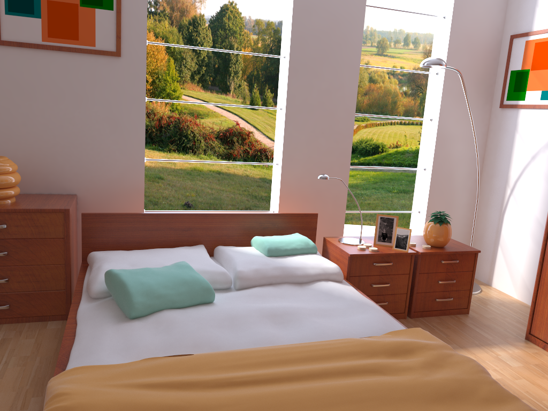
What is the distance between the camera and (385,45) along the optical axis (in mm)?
5167

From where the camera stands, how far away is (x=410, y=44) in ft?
16.9

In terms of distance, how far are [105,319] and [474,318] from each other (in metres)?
2.24

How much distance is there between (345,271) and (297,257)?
30cm

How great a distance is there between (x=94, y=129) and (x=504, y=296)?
9.83 ft

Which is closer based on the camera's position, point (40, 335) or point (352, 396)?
point (352, 396)

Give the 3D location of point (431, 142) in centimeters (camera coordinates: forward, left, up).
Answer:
(357, -119, 48)

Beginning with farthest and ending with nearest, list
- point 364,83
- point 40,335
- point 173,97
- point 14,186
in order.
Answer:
1. point 364,83
2. point 173,97
3. point 14,186
4. point 40,335

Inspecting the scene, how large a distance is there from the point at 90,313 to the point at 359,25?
7.98 feet

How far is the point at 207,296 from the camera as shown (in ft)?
7.04

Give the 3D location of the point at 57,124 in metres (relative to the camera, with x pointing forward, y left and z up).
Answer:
(2.74, 1.25, 0.47)

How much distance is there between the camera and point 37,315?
2.53m

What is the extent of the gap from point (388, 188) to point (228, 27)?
2495 mm

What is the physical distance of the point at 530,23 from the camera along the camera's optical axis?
10.8 ft

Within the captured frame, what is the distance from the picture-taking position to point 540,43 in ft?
10.5

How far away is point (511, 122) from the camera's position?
3.44 m

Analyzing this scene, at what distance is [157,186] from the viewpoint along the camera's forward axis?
503cm

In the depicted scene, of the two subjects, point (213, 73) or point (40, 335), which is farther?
point (213, 73)

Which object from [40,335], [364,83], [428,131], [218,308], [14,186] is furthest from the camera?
[364,83]

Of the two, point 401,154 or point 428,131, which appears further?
point 401,154

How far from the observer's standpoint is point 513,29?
342 cm

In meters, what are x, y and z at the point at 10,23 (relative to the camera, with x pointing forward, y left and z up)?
(2.57, 1.43, 0.99)

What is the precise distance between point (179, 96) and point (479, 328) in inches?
140
